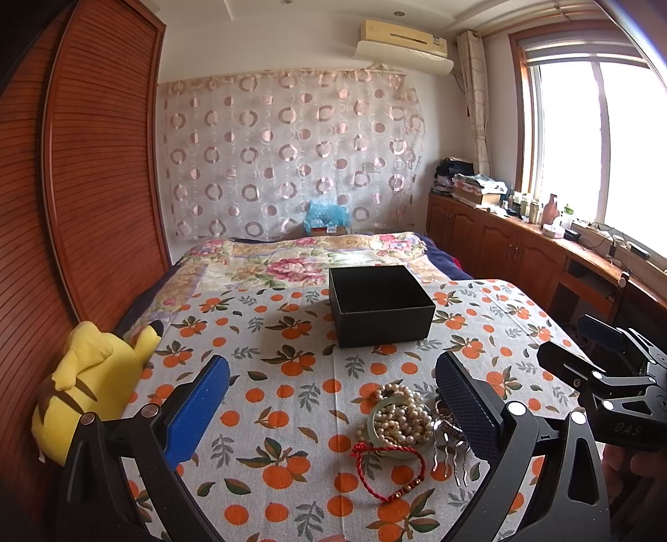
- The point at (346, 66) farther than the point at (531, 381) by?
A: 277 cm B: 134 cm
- B: 134 cm
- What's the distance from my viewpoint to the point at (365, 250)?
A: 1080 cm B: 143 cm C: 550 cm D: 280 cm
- B: 143 cm
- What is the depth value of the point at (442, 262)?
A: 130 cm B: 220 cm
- A: 130 cm
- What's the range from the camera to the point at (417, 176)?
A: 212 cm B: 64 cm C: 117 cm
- A: 212 cm
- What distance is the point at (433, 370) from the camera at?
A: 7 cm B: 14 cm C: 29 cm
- C: 29 cm
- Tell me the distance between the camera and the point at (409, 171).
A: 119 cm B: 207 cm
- B: 207 cm
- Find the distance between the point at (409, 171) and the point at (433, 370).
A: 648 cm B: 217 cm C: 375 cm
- B: 217 cm
